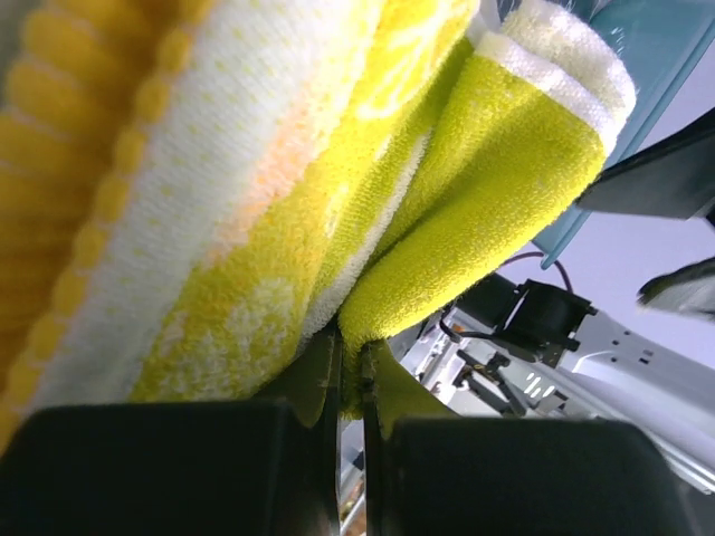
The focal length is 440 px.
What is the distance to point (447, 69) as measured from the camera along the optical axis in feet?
0.377

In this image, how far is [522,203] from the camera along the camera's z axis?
0.393 ft

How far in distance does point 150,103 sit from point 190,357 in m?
0.047

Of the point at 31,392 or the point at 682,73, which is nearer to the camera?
the point at 31,392

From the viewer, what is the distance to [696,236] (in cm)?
65.6

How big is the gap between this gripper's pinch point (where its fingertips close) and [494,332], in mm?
408

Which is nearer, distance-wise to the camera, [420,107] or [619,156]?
[420,107]

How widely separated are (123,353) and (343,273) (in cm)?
5.9

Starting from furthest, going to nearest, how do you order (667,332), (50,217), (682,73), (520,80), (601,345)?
(667,332)
(601,345)
(682,73)
(520,80)
(50,217)

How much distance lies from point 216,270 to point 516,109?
3.49 inches

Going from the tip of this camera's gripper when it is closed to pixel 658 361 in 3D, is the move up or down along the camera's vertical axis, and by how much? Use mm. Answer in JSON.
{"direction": "down", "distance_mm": 70}

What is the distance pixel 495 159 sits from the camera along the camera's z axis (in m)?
0.122

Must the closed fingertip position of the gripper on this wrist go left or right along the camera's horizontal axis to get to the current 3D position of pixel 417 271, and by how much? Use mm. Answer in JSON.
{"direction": "right", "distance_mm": 18}

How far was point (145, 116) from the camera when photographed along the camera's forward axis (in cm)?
6.2

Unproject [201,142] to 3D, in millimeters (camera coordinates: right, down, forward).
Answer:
(-25, -20, 68)

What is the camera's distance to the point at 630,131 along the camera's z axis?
30.0cm

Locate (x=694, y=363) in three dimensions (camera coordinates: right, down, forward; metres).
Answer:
(0.330, 0.090, 0.425)

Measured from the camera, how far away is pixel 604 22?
0.302 meters

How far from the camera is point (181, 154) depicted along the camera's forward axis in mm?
67

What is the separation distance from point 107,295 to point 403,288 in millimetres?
74

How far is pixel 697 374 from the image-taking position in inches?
16.47

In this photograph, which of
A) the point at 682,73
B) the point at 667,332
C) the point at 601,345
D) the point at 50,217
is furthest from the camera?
the point at 667,332

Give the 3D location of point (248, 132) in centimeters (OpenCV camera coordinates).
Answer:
(-1.9, -2.3, 7.3)

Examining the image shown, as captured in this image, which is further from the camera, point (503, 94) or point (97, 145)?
point (503, 94)

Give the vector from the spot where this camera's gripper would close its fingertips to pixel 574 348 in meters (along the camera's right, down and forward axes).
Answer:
(0.229, 0.062, 0.307)

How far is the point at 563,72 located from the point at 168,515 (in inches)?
4.99
